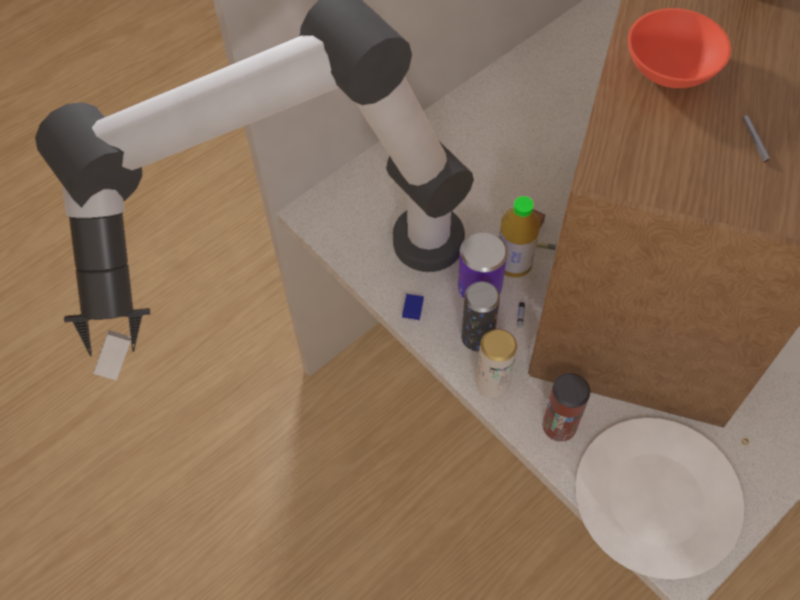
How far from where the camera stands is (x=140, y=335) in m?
2.212

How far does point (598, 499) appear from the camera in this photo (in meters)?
1.314

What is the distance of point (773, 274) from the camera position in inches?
40.78

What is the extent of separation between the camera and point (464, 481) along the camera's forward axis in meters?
2.009

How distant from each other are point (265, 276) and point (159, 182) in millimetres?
433

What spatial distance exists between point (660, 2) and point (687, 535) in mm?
732

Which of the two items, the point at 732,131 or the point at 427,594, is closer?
the point at 732,131

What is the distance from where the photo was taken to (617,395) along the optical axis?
1392mm

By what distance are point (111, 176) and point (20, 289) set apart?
1.327m

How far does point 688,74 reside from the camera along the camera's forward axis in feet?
3.635

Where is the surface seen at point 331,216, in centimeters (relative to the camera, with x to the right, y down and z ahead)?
(-12.0, -14.6, 159.1)

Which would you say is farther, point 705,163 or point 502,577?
point 502,577

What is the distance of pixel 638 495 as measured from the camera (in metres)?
1.321

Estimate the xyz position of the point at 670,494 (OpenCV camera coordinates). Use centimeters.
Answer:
(39.3, 28.3, 132.1)

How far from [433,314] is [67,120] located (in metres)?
0.644

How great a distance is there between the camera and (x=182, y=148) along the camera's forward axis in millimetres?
1111

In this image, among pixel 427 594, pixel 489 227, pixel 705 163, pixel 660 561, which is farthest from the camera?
pixel 427 594
